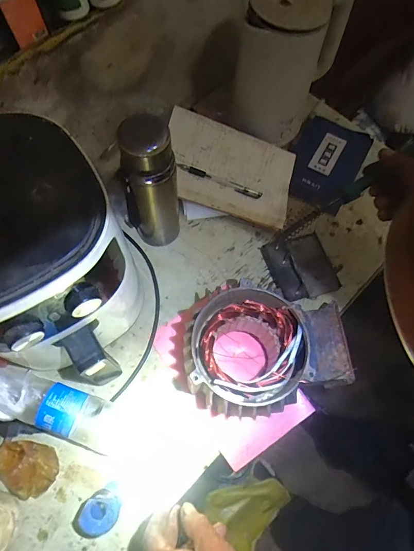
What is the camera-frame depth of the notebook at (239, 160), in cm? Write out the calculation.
Opposite edges: (168, 126), (293, 169)
Real span across the view ≈ 24.3 cm
Span in the image = √((293 - 168)² + (169 - 126)²) = 132 px
Focal length ≈ 360 px
Distance from the camera = focal length · real span / span in the image = 360 · 24.3 / 132 = 66.3 cm
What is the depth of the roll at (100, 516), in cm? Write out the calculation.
Opposite edges: (116, 494), (79, 535)
Real span across the view ≈ 7.1 cm
Span in the image = √((116 - 79)² + (535 - 494)²) = 55 px
Distance from the camera = focal length · real span / span in the image = 360 · 7.1 / 55 = 46.5 cm
